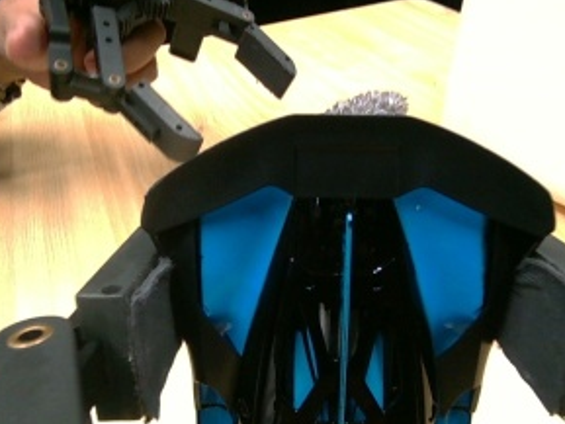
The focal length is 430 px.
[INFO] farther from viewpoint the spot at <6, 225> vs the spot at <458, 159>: spot at <6, 225>
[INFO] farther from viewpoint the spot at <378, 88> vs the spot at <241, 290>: spot at <378, 88>
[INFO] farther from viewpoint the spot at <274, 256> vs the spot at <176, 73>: spot at <176, 73>
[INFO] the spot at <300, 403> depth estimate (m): 0.08
